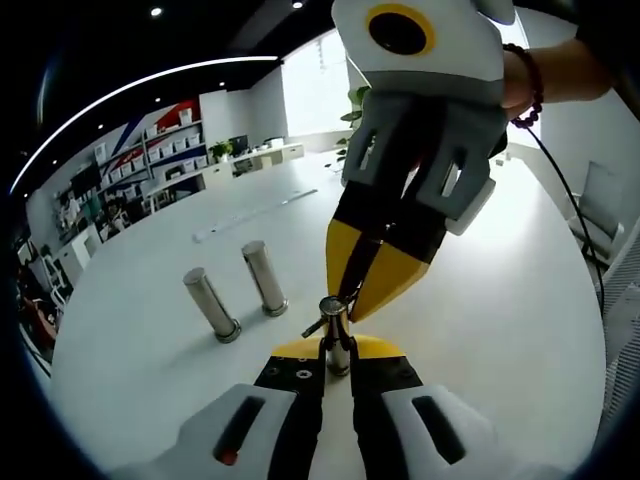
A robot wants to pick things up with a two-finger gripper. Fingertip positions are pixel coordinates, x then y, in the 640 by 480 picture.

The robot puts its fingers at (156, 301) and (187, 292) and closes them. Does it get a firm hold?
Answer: No

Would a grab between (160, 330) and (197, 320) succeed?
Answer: No

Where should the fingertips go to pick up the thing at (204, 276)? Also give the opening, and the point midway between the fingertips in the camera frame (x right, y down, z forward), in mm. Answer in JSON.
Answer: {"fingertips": [[190, 319], [232, 292]], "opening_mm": 42, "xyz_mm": [-94, 48, 138]}

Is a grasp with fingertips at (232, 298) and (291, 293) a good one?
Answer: No

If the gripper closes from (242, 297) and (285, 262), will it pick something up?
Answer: Yes

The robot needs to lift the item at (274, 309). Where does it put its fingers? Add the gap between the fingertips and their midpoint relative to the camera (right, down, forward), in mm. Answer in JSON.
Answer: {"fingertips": [[241, 287], [287, 270]], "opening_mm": 41, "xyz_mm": [-56, 29, 163]}

